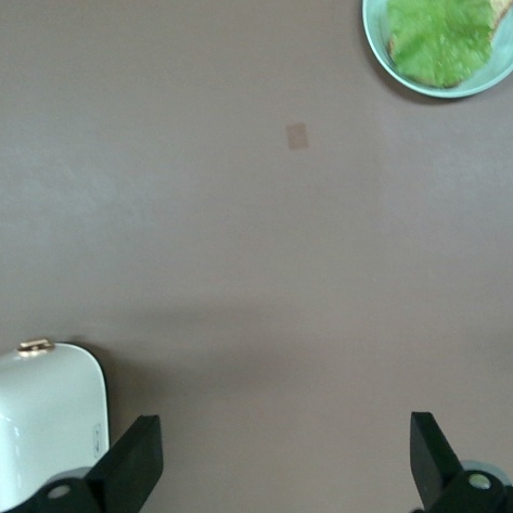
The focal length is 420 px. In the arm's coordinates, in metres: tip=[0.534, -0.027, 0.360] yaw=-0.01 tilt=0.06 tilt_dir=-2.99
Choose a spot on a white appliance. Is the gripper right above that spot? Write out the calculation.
White appliance: pixel (35, 401)
Spot straight below the gripper: (324, 283)
Offset right in the image ≈ -0.303 m
Offset up in the image ≈ -0.106 m
Image right, in the arm's axes = (cos(yaw), sin(yaw)) = (cos(-0.01), sin(-0.01)) = (1.000, -0.010)
Image up, in the arm's axes = (-sin(yaw), cos(yaw)) = (0.010, 1.000)
Move = offset right × image right + offset up × image up = -0.303 × (1.000, -0.010) + (-0.106) × (0.010, 1.000) = (-0.304, -0.103) m
Target = tip + move = (0.534, -0.027) + (-0.304, -0.103) = (0.230, -0.130) m
Length of the move = √((-0.304)² + (-0.103)²) = 0.321 m
Lined up (within 0.02 m)? 0.321 ≥ 0.02, so no
